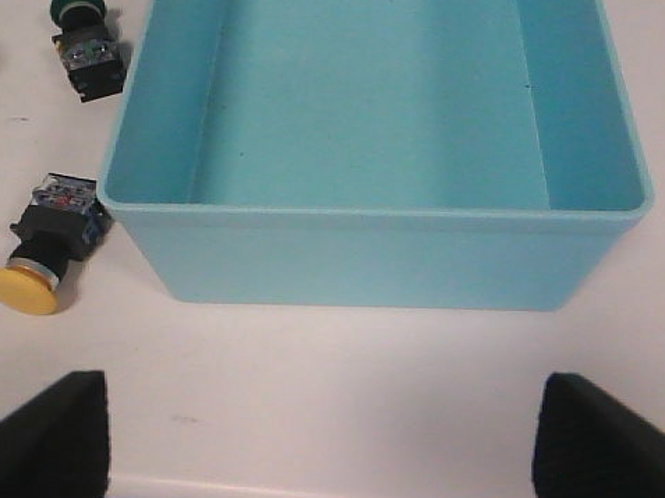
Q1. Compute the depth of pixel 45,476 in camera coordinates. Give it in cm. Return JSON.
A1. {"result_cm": 9.1}

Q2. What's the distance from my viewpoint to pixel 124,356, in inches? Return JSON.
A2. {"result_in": 14.5}

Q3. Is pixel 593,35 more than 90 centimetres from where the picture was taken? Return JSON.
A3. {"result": false}

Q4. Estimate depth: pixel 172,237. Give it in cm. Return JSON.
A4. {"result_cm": 31.6}

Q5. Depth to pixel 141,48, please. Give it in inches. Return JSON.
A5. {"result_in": 13.6}

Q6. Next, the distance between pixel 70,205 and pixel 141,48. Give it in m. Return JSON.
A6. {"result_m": 0.102}

